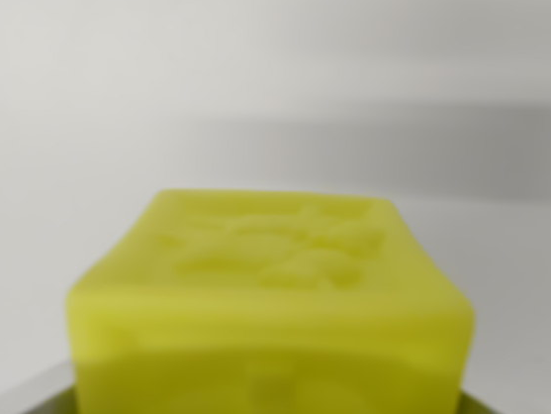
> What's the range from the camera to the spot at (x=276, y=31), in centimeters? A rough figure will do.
It's about 29 centimeters away.
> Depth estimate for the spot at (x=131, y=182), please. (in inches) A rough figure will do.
Looks like 13 inches.
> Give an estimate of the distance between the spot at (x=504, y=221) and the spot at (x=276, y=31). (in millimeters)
approx 186 millimeters
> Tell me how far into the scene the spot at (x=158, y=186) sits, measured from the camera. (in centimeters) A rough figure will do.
About 32 centimeters.
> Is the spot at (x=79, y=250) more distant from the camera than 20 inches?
No.
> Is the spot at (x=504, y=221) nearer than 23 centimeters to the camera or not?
No.
